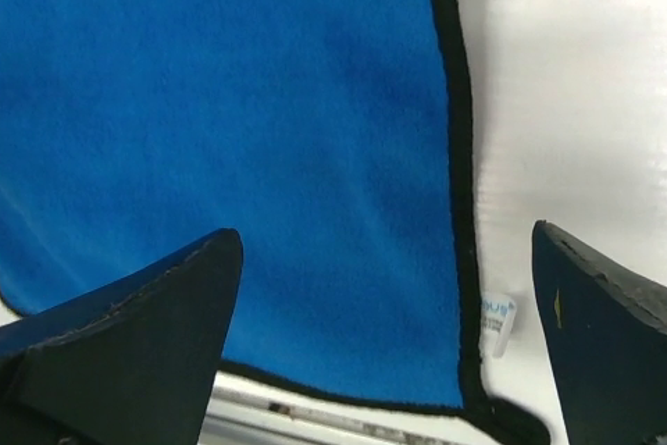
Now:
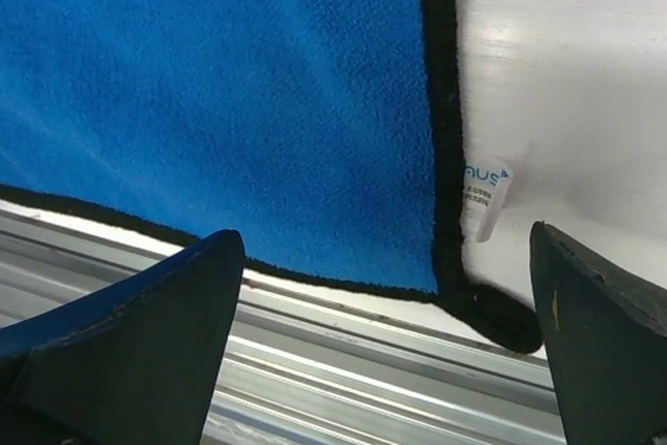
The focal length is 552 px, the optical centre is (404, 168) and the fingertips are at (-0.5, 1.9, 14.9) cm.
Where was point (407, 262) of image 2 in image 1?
[438, 381]
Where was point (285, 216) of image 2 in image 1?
[341, 345]
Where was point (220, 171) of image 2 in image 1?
[290, 310]
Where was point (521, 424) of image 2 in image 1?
out of view
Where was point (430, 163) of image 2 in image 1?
[456, 299]
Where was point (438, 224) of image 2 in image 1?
[463, 347]
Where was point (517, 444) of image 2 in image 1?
out of view
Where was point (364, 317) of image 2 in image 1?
[395, 442]
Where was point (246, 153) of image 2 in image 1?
[312, 295]
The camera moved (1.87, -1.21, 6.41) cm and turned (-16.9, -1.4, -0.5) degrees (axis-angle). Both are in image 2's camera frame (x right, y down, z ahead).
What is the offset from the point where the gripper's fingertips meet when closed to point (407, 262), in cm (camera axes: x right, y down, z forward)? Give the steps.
In image 1: (438, 381)
Lens distortion: small
With the camera's turn undone = (438, 381) rotated by (16.9, 1.4, 0.5) degrees = (448, 209)
Disparity in y = 209 - 262 = -53 px
Pixels from centre = 209 - 168 = 41 px
Depth = (focal length · move down - pixels from centre · move ahead) / disparity = (552 · (-1.21) - 41 · 6.41) / (-53) = (-667.92 - 262.81) / (-53) = -930.73 / (-53) = 17.6 cm
Right of the camera = (x - centre x) · depth / focal length = (407 - 404) · 17.6 / 552 = 0.1 cm
Down from the camera = (y - centre y) · depth / focal length = (262 - 168) · 17.6 / 552 = 3.0 cm
From the fingertips = (right, down, depth) - fingertips = (0.1, 3.0, 17.6) - (-0.5, 1.9, 14.9) = (0.6, 1.1, 2.7) cm
Between the fingers? no
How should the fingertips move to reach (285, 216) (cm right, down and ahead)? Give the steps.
In image 1: (341, 345)
Lens distortion: small
With the camera's turn undone = (341, 345) rotated by (16.9, 1.4, 0.5) degrees = (357, 176)
Disparity in x = 357 - 285 = 72 px
Pixels from centre = 357 - 404 = -47 px
Depth = (focal length · move right - pixels from centre · move ahead) / disparity = (552 · 1.87 - (-47) · 6.41) / 72 = (1032.24 - (-301.27)) / 72 = 1333.51 / 72 = 18.5 cm
Right of the camera = (x - centre x) · depth / focal length = (285 - 404) · 18.5 / 552 = -4.0 cm
Down from the camera = (y - centre y) · depth / focal length = (216 - 168) · 18.5 / 552 = 1.6 cm
From the fingertips = (right, down, depth) - fingertips = (-4.0, 1.6, 18.5) - (-0.5, 1.9, 14.9) = (-3.5, -0.3, 3.6) cm
Between the fingers? no
